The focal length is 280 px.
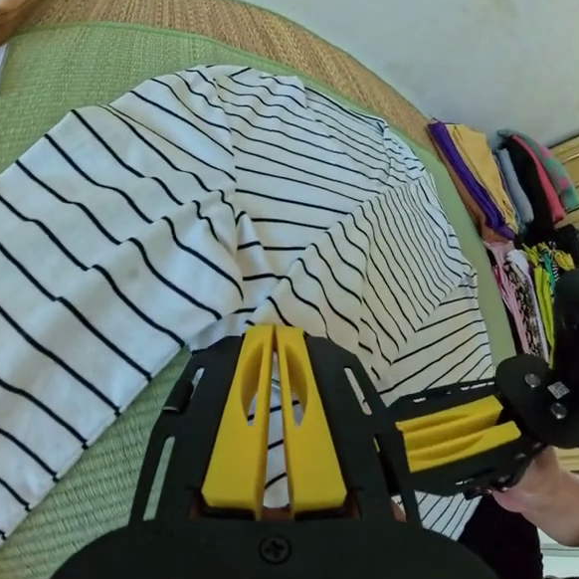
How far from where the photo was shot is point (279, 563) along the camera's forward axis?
0.036 metres

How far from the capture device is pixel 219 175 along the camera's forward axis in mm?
292

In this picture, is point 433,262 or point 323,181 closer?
point 323,181

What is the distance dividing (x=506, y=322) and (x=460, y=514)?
0.875 meters

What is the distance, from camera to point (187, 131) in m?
0.300

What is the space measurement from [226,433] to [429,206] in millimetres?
801

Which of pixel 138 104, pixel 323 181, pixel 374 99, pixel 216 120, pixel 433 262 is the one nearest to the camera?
pixel 138 104

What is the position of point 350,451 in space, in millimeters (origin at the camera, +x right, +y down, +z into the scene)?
(18, 44, 67)

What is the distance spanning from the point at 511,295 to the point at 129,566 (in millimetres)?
1351

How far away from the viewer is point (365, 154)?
58.4 centimetres

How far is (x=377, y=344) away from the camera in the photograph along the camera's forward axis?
1.236 feet

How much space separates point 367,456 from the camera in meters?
0.065

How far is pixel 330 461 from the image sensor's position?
6.4cm

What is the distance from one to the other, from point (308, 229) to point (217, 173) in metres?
0.130

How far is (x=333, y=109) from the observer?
57.2 cm

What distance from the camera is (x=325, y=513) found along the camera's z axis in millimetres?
54

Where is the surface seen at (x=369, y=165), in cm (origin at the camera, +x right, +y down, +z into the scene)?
(17.2, -27.1, 57.1)

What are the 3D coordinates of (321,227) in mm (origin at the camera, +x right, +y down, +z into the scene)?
(43, -84, 374)

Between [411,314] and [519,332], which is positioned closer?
[411,314]

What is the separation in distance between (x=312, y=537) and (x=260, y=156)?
0.391m

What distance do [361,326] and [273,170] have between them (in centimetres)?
23.6

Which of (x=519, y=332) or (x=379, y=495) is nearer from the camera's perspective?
(x=379, y=495)

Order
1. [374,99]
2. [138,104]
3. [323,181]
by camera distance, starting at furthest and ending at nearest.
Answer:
[374,99] > [323,181] > [138,104]
